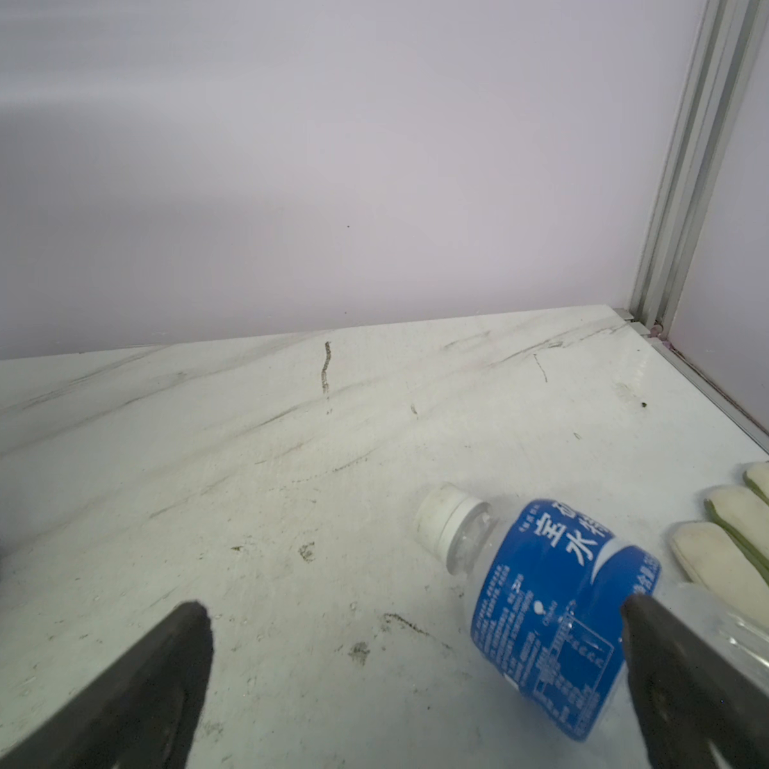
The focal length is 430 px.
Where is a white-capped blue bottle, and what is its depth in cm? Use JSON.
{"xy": [547, 567], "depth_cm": 14.8}
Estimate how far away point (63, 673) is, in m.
0.181
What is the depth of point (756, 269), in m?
0.342
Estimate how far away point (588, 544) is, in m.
0.152
